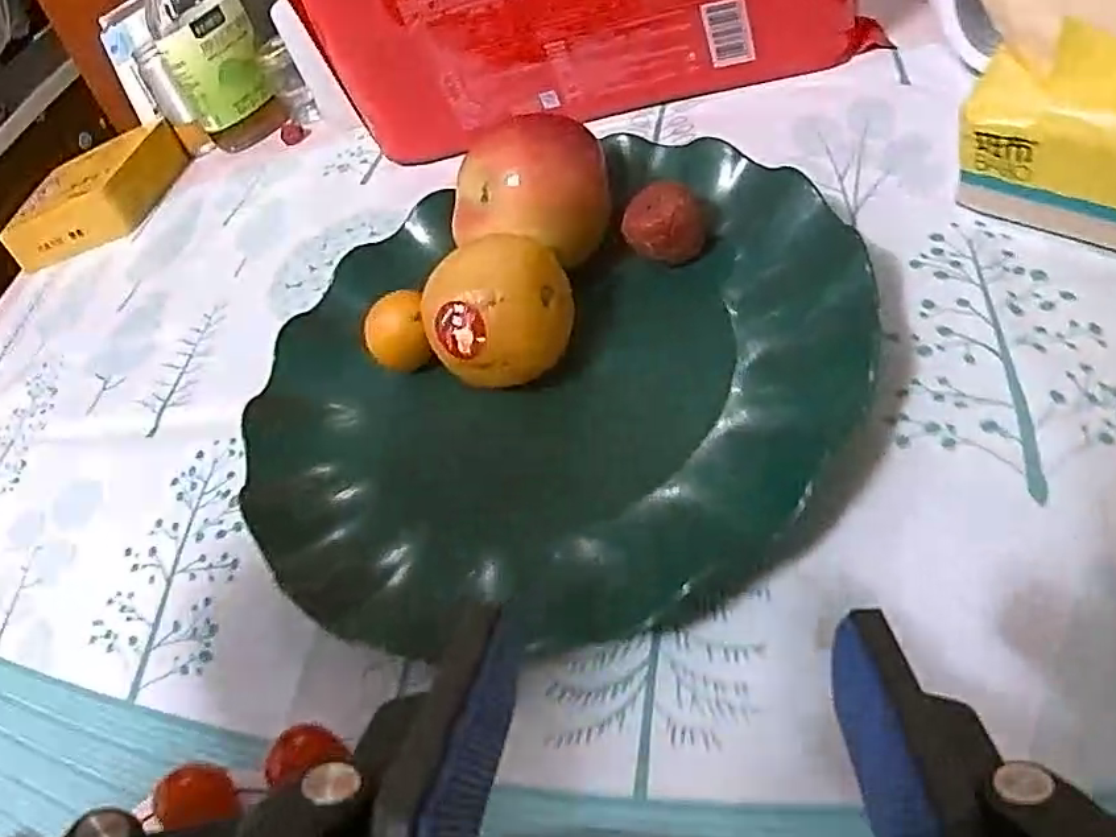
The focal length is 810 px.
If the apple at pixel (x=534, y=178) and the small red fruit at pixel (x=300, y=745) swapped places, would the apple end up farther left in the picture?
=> yes
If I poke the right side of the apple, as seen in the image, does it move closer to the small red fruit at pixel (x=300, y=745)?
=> yes
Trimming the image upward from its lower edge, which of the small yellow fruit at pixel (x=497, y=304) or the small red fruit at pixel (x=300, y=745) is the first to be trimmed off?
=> the small red fruit
